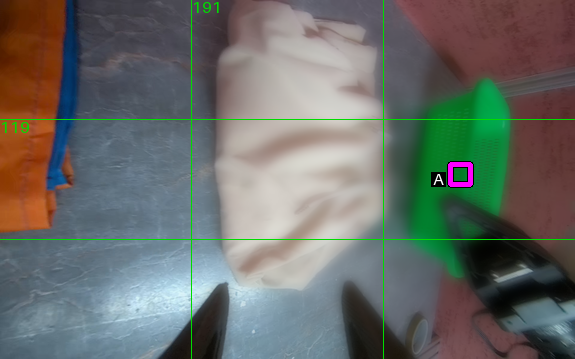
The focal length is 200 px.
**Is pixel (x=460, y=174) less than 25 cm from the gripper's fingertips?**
No.

